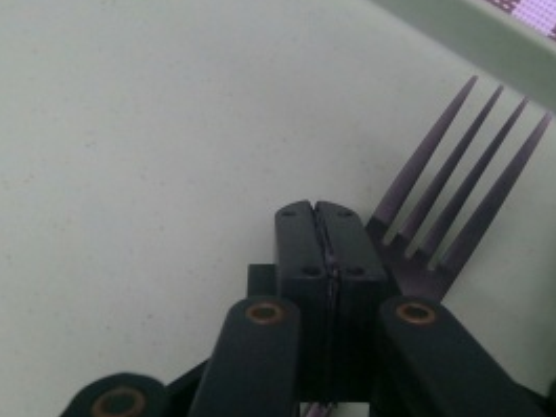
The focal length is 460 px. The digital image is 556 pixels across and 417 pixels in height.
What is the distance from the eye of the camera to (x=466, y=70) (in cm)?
11.8

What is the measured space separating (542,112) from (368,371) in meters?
0.08

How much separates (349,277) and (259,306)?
0.59 inches

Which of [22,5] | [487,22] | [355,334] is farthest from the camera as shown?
[22,5]

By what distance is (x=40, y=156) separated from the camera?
12.7 cm

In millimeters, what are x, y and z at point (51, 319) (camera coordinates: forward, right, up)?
(118, -59, -29)

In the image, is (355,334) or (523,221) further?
(523,221)

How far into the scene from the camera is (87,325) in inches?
4.59

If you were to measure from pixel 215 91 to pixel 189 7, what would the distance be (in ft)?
0.09

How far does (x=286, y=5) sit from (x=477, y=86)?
0.183 feet

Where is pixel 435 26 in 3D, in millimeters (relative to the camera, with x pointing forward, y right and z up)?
(117, 40, 47)

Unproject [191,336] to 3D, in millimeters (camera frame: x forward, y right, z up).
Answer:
(114, -22, -32)

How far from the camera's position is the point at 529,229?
4.31 inches

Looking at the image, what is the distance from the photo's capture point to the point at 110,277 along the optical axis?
118 millimetres

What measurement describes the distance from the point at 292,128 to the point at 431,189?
0.04 metres

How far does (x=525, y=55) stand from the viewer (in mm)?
109

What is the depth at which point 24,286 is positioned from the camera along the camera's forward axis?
0.12m

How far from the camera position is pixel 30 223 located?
0.404ft

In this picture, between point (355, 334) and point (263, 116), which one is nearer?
point (355, 334)

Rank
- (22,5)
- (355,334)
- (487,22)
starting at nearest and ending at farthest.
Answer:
1. (355,334)
2. (487,22)
3. (22,5)

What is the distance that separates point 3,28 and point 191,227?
8.6 centimetres

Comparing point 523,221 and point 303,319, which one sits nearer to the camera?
point 303,319

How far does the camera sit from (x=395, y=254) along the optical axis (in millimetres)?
98
